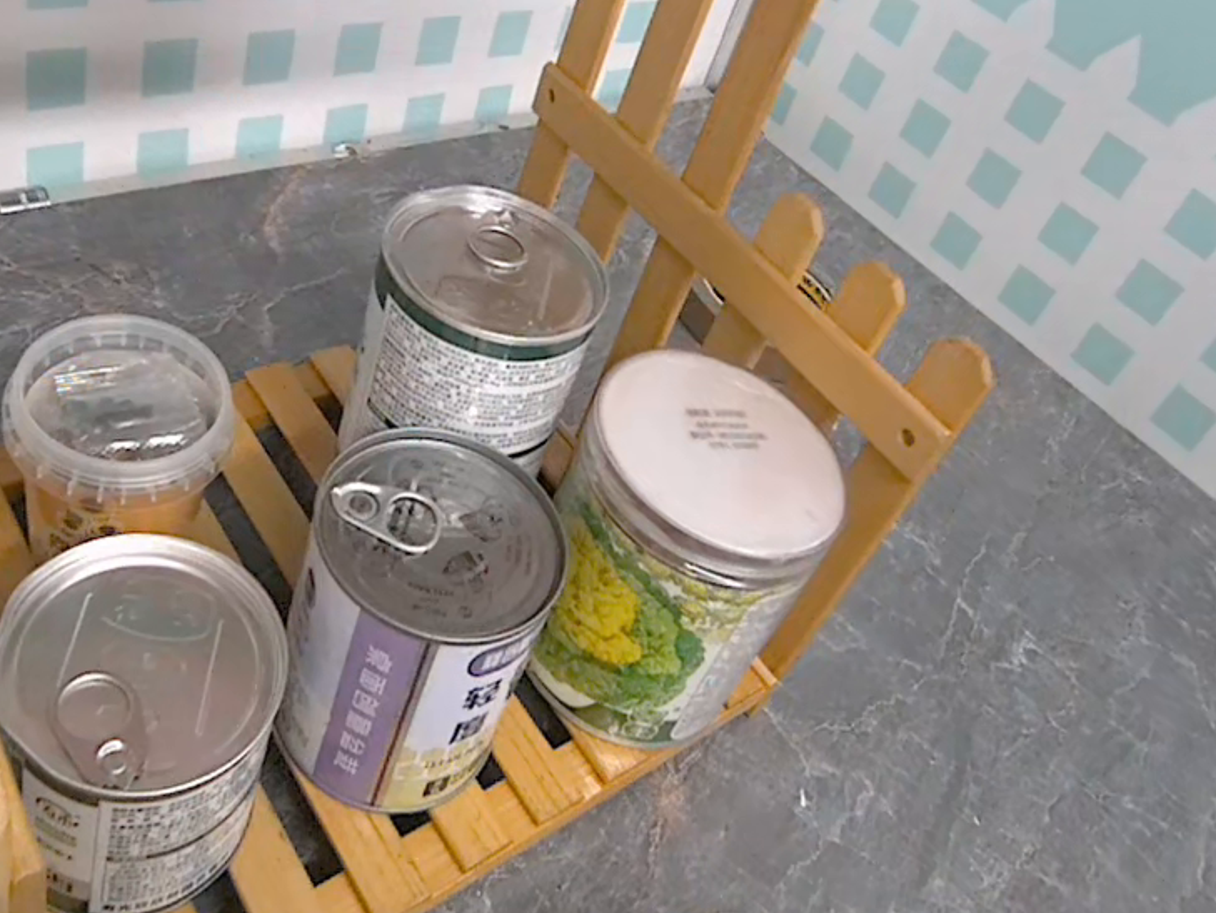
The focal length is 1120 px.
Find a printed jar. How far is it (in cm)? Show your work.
Location: (708, 491)
Edges: (607, 738), (752, 374)
Span in the image = sqrt((752 - 607)^2 + (738 - 374)^2) = 392 px
Actual span ≈ 12.5 cm
Distance from the camera = focal length * actual span / span in the image = 1120 * 12.5 / 392 = 35.7 cm
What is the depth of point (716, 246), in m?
0.401
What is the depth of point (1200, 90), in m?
0.665
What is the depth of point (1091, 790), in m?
0.452
